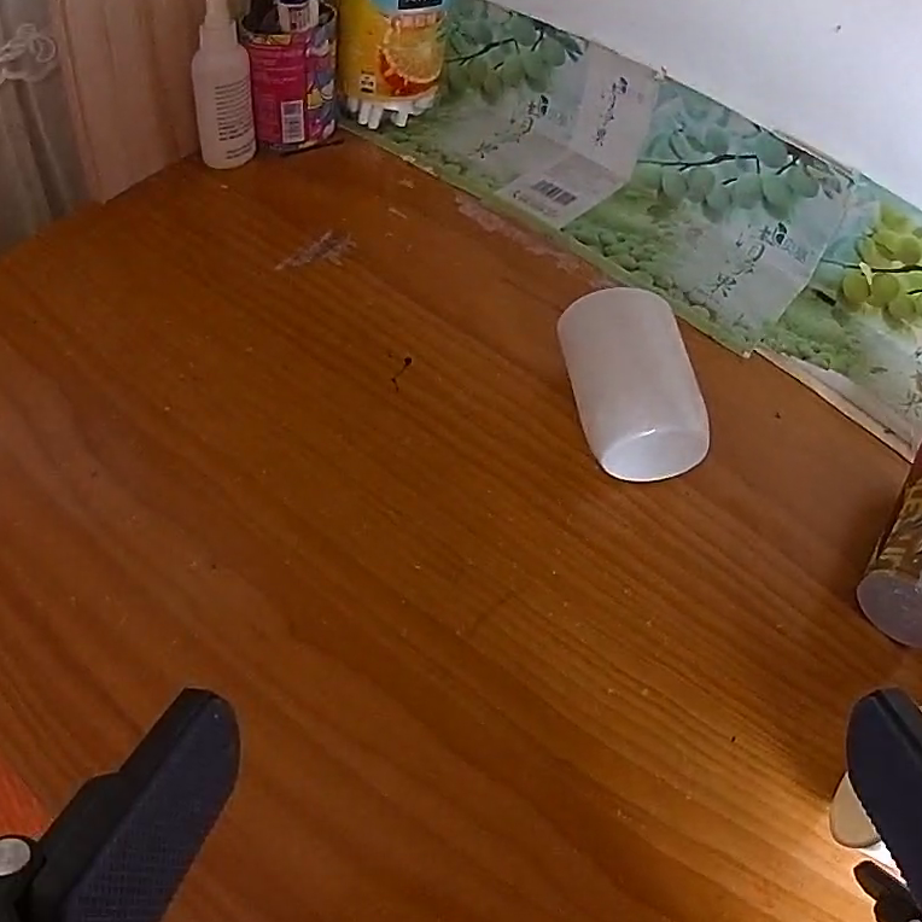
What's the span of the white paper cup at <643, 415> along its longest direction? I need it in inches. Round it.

4

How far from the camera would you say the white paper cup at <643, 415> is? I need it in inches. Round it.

13

